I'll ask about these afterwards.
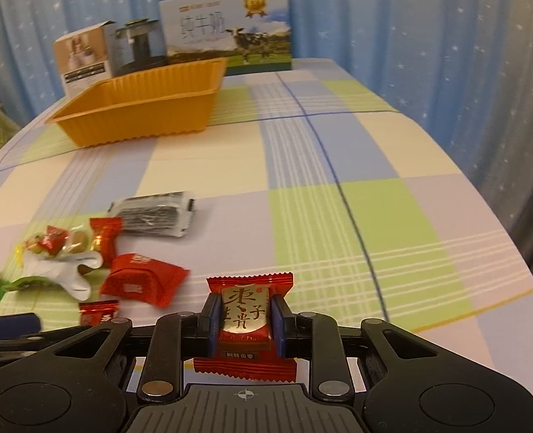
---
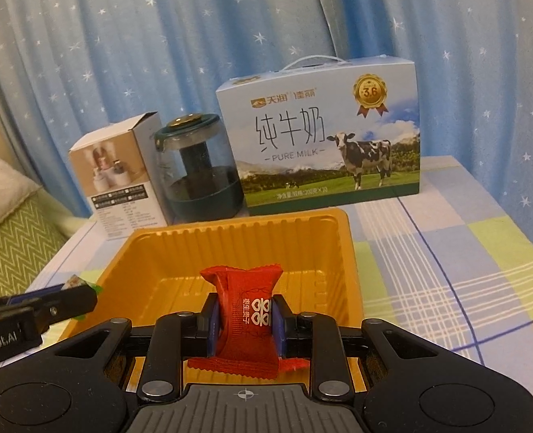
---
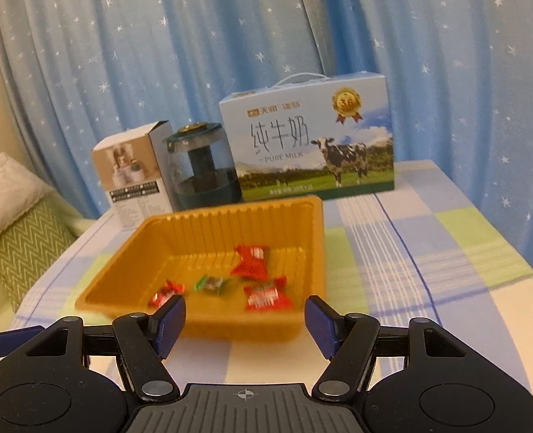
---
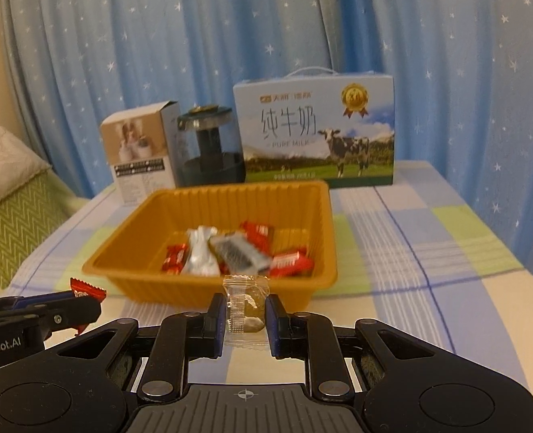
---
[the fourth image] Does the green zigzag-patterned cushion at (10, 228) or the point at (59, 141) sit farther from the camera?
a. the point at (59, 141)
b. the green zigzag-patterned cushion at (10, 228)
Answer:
a
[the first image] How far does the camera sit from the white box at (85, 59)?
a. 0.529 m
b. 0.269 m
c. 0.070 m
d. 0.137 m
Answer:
a
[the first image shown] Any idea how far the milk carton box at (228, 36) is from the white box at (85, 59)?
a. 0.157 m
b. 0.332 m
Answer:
b
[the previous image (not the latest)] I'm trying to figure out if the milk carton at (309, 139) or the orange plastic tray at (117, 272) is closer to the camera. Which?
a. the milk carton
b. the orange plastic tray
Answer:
b
